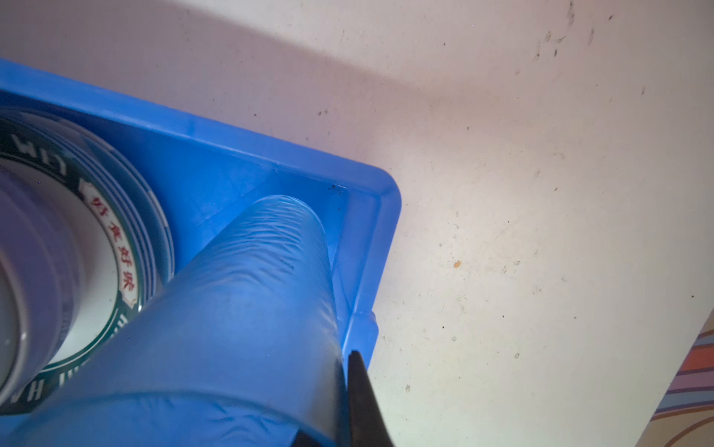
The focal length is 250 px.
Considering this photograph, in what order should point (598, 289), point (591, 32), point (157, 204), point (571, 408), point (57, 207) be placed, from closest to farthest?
point (57, 207) → point (157, 204) → point (591, 32) → point (598, 289) → point (571, 408)

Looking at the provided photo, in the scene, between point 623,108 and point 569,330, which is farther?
point 569,330

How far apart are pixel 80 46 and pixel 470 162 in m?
0.327

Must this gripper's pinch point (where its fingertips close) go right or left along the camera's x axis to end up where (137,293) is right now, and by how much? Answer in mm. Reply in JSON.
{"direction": "left", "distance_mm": 145}

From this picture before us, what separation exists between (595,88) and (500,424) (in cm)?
34.0

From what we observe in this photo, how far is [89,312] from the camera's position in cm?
18.1

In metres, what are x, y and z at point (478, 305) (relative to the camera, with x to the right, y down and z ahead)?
(0.140, 0.080, 0.256)

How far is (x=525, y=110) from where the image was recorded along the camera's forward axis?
0.739 feet

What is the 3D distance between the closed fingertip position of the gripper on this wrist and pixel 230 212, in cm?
16.4

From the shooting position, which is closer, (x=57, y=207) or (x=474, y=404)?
(x=57, y=207)

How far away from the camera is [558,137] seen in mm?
232

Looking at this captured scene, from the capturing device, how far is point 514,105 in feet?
0.733

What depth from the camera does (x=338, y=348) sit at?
0.090 m

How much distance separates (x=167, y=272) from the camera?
20.3 cm

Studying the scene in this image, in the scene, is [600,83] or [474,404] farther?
[474,404]

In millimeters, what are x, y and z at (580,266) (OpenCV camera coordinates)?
(246, 43, 258)

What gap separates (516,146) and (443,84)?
0.290 feet

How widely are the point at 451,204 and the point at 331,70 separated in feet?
0.504

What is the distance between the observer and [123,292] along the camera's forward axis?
18.4 centimetres

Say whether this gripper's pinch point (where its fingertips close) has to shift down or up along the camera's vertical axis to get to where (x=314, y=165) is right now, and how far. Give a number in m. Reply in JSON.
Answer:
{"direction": "up", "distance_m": 0.077}

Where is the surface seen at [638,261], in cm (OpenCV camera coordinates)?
(31.2, 3.8, 26.2)

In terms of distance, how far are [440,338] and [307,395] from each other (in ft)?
0.784

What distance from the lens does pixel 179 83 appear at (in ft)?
0.652

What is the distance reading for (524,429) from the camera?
0.951 ft

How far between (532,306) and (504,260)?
61mm

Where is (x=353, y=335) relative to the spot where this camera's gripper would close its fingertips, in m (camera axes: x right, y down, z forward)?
(0.007, 0.010, 0.048)

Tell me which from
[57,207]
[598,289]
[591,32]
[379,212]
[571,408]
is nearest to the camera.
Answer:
[379,212]
